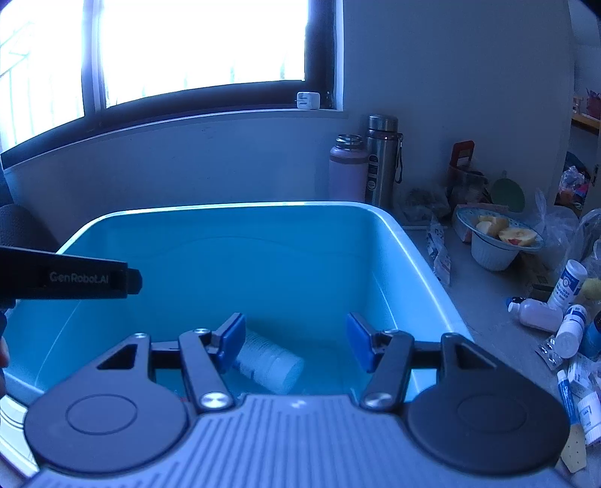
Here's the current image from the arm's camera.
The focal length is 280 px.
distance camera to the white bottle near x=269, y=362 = 10 inches
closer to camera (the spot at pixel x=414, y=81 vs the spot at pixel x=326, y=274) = the spot at pixel x=326, y=274
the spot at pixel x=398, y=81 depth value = 20 inches
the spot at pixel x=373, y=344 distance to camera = 4 inches
